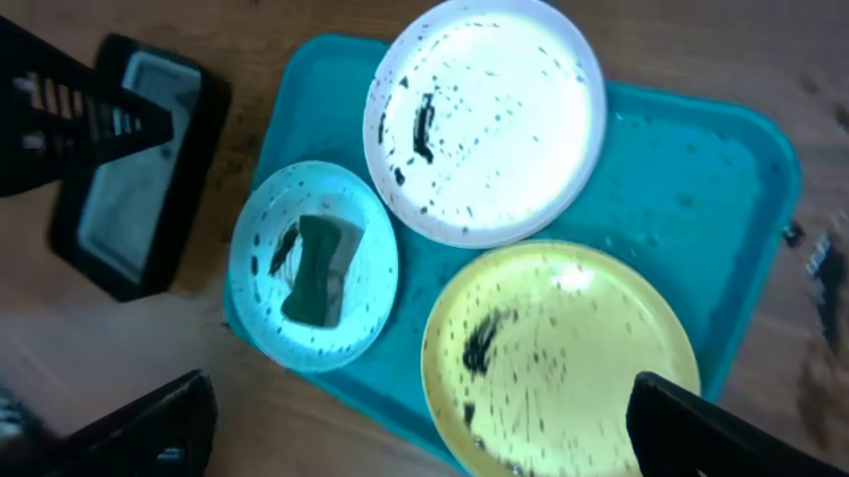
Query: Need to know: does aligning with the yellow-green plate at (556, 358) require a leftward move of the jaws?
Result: Nope
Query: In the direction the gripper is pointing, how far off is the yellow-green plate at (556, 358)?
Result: 0.175m
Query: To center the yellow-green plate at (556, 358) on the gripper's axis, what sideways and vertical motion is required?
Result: Right: 0.097m, then down: 0.138m
